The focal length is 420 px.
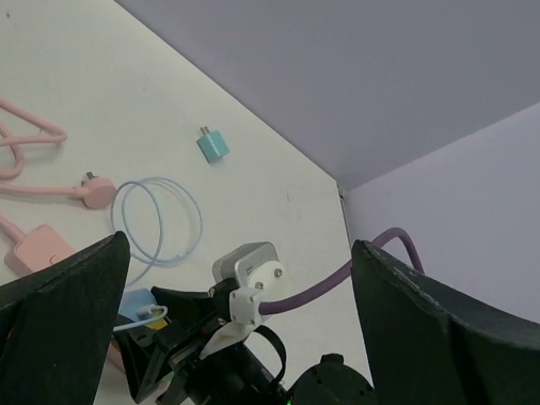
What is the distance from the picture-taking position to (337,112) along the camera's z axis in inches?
35.37

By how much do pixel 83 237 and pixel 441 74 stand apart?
72.4 cm

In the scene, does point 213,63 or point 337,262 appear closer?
point 213,63

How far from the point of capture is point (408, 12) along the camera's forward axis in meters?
0.706

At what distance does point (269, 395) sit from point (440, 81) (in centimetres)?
75.0

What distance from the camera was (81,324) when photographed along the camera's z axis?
0.109 m

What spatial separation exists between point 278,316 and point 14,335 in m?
0.614

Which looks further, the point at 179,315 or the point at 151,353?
the point at 179,315

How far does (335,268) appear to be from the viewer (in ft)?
2.956

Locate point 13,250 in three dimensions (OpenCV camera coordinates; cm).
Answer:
(-22.7, 4.3, 36.0)

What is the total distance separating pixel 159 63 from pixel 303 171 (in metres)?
0.415

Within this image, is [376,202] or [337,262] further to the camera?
[376,202]

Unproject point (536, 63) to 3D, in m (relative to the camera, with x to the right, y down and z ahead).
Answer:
(0.520, -0.271, 0.823)

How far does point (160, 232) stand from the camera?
0.539 meters

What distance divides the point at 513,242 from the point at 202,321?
0.770 metres

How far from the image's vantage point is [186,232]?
1.895 ft

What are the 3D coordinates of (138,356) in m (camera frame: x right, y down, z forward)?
(-0.108, 0.126, 0.338)

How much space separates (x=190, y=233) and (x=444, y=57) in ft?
1.916

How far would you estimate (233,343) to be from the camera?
0.956 ft

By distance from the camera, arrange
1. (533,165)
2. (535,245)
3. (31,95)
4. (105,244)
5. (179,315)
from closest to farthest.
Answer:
(105,244) < (179,315) < (31,95) < (535,245) < (533,165)

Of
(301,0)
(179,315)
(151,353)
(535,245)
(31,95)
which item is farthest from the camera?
(535,245)

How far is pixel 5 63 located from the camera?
1.474ft

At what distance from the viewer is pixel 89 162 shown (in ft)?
1.608
